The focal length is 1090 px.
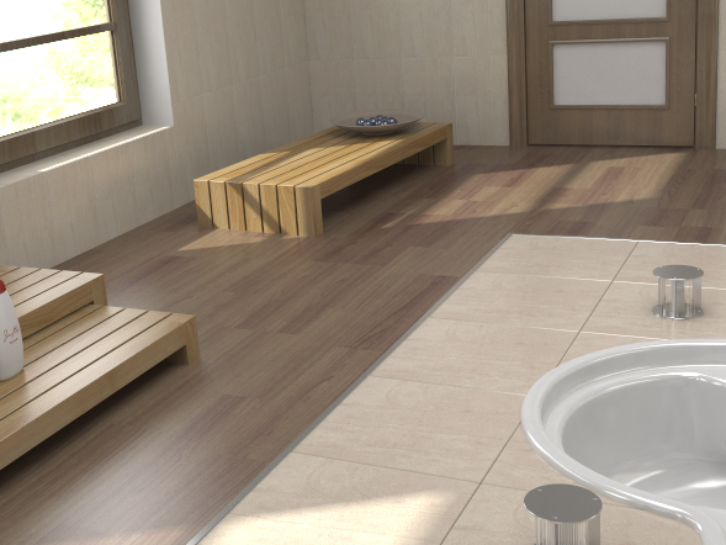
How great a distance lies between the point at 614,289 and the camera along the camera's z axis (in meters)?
3.80

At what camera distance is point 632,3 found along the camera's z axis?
18.7ft

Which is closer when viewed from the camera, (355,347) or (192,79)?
(355,347)

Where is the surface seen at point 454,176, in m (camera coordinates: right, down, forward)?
(0.45, -0.48, 5.54)

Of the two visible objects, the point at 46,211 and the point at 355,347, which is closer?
the point at 355,347

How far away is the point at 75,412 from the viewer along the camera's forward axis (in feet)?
9.35

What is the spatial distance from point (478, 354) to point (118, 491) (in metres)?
1.20

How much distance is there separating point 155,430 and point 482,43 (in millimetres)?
3757

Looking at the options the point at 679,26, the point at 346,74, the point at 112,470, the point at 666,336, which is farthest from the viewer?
the point at 346,74

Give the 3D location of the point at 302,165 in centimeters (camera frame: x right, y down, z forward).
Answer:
(-28, -49, 501)

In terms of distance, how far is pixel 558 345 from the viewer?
3341mm

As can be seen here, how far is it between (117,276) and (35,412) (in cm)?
158

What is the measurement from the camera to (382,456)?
8.92ft

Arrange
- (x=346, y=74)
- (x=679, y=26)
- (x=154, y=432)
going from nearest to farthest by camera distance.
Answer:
(x=154, y=432), (x=679, y=26), (x=346, y=74)

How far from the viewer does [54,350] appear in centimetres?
314

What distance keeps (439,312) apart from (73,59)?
2180 millimetres

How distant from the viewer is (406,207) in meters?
5.01

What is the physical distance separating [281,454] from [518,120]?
3.74 metres

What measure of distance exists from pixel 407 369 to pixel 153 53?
258cm

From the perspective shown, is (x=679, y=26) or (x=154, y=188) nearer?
(x=154, y=188)

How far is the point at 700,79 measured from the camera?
18.6 ft

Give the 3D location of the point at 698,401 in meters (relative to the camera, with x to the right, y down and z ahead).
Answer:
(0.95, 0.37, 3.23)

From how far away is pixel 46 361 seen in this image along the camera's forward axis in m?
3.06
